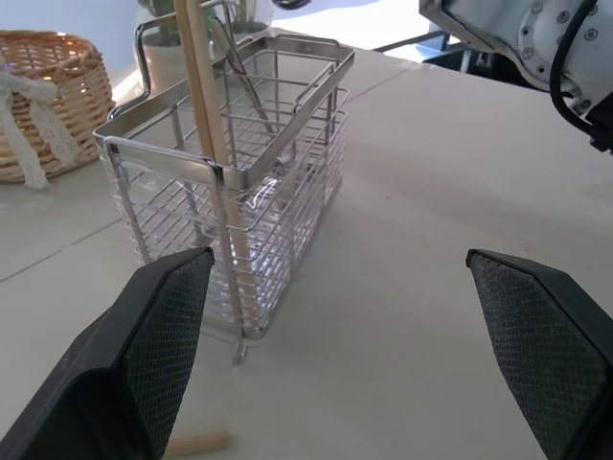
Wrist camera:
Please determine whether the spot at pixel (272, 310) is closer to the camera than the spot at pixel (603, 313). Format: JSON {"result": false}
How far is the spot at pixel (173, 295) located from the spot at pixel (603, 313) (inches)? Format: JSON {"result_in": 3.1}
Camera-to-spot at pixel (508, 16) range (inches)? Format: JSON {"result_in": 9.2}
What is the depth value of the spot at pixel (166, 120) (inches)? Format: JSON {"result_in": 9.5}
